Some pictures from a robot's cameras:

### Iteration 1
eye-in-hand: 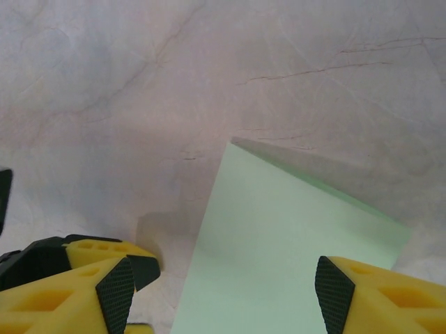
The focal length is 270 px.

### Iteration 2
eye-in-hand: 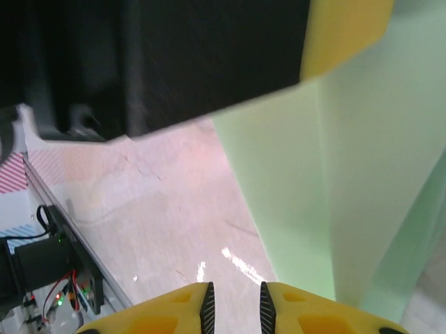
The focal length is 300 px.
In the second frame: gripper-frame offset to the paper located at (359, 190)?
right by 4.1 cm / up by 2.6 cm / forward by 2.2 cm

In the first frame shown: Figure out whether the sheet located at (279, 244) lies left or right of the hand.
right

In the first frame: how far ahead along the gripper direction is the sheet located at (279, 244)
4.5 cm

